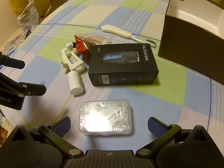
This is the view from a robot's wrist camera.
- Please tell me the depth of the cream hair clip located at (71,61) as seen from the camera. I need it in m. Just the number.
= 0.264
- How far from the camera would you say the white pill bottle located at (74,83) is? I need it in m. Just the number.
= 0.228
